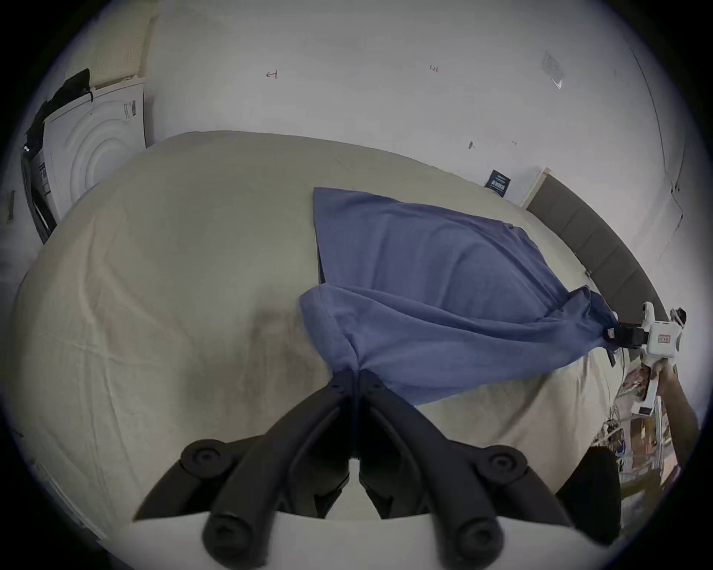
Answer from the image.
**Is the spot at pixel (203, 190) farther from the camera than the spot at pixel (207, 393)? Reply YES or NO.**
YES

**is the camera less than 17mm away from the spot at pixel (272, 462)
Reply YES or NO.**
NO

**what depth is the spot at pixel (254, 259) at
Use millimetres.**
around 219mm

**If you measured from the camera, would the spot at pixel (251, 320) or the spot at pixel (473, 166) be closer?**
the spot at pixel (251, 320)

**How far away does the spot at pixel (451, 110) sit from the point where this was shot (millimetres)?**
around 683mm

